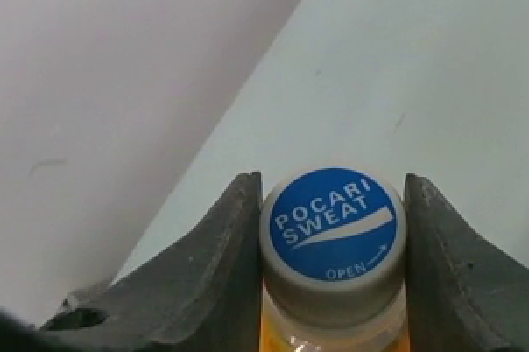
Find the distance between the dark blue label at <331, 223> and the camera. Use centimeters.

12.9 centimetres

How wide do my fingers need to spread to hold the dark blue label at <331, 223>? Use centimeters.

2.4 centimetres

